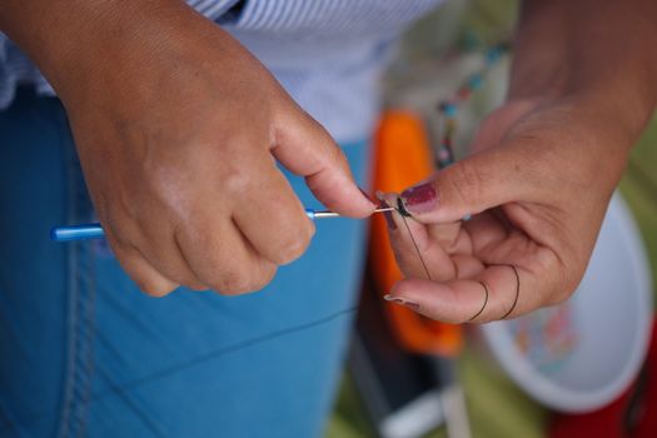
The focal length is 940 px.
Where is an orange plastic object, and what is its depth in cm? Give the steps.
Pixel: (397, 175)
Edges: (392, 110), (417, 351)
Apparent size = sqrt((417 - 392)**2 + (351 - 110)**2) = 242 px
Physical size ~ 13.4 cm
Distance = focal length * physical size / apparent size = 940 * 13.4 / 242 = 52.0 cm
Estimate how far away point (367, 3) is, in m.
0.304
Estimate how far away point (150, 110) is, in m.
0.226
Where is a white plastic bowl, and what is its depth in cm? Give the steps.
Pixel: (585, 327)
Edges: (537, 399), (640, 239)
Apparent size = sqrt((640 - 537)**2 + (399 - 239)**2) = 190 px
Physical size ~ 10.2 cm
Distance = focal length * physical size / apparent size = 940 * 10.2 / 190 = 50.5 cm
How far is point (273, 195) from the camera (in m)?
0.231
